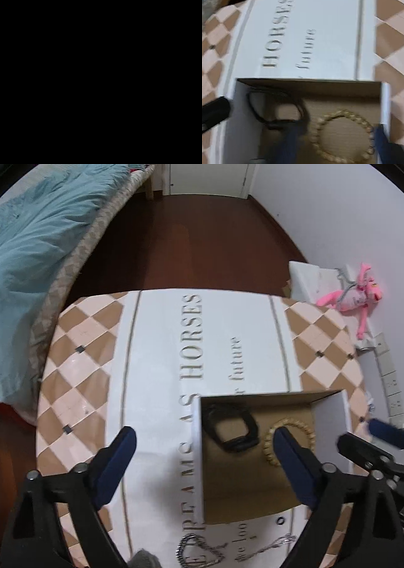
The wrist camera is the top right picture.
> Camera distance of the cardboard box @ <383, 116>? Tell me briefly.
Close to 5.7 in.
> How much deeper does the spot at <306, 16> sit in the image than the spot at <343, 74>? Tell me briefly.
2.0 in behind.
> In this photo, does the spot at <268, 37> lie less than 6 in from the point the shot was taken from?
no
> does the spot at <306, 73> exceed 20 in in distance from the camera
no
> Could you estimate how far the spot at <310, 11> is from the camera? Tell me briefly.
About 11.6 in.
